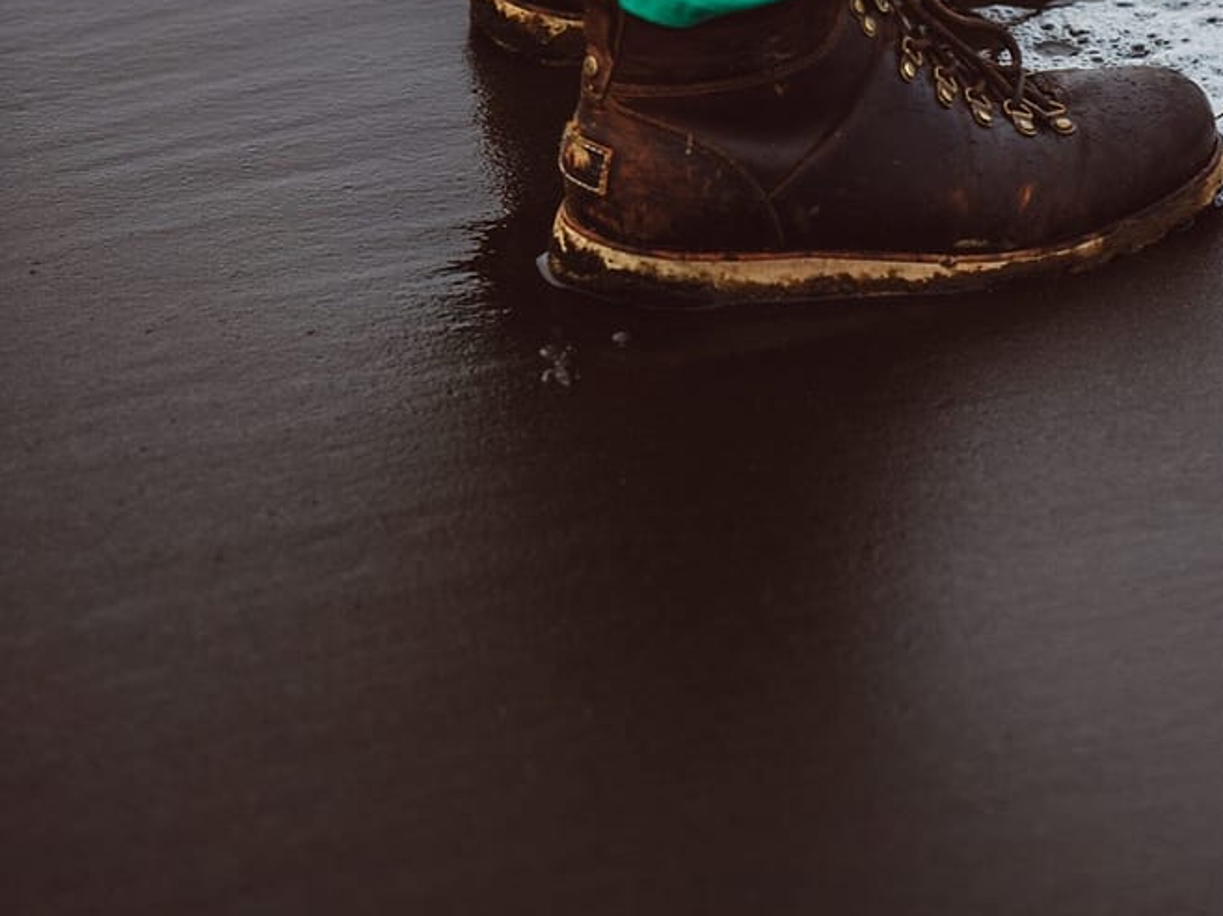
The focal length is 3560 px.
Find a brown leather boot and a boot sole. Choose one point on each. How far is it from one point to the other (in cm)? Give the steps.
Brown leather boot: pixel (859, 148), depth ≈ 154.7 cm
Boot sole: pixel (860, 274), depth ≈ 156.5 cm
Offset in the image plane ≈ 5.7 cm
Depth offset = 156.5 - 154.7 = 1.8 cm
Straight-line distance = sqrt(offset in the image plane^2 + depth offset^2) = sqrt(5.7^2 + 1.8^2) = 6.0 cm
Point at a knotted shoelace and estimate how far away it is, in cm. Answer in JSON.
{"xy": [946, 38], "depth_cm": 160.2}
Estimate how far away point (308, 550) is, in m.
1.404
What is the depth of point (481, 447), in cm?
146.6
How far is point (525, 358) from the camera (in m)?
1.524
